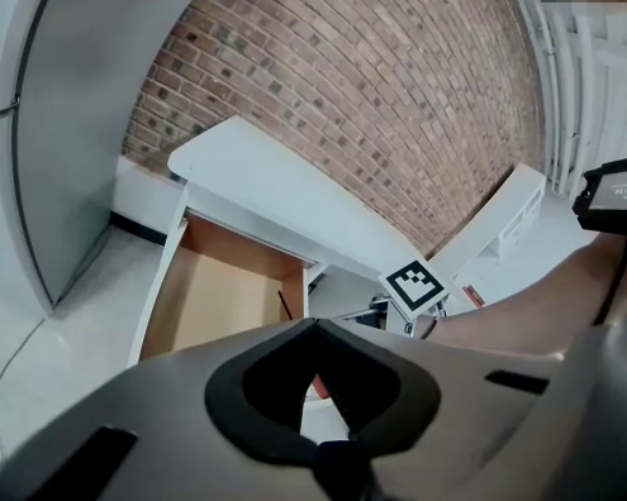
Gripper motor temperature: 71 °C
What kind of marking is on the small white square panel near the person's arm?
A black-and-white square marker pattern
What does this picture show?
A wide-angle view past a dark gripper shows an open drawer in a white piece of furniture, a brick wall behind it, and a person's arm on the right.
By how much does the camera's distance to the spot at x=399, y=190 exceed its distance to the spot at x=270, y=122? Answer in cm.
39.2
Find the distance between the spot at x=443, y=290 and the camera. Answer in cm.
19.6
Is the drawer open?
Yes, it is open.
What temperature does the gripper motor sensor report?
71 °C
